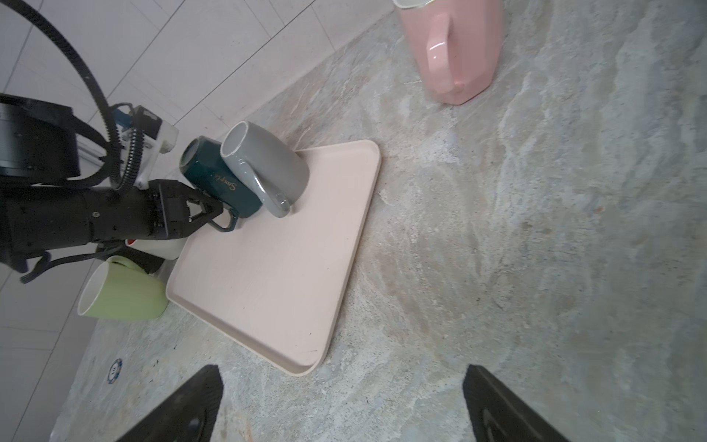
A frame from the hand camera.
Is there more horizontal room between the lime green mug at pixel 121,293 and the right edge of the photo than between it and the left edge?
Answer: yes
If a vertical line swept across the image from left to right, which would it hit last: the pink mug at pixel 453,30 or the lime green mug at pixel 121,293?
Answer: the pink mug
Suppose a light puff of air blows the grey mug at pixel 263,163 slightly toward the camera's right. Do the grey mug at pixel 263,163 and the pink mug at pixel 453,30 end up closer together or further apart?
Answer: closer together
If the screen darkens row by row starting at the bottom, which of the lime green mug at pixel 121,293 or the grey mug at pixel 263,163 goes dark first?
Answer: the lime green mug
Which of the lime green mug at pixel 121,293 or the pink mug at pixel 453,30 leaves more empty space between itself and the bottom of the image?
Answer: the pink mug
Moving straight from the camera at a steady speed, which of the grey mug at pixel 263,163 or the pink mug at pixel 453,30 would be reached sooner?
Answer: the pink mug
